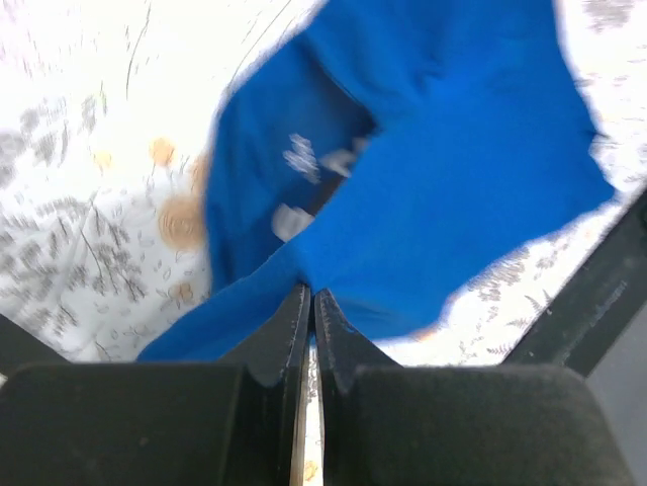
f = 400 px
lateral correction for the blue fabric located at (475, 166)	0.15 meters right.
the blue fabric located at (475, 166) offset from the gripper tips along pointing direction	0.21 meters.
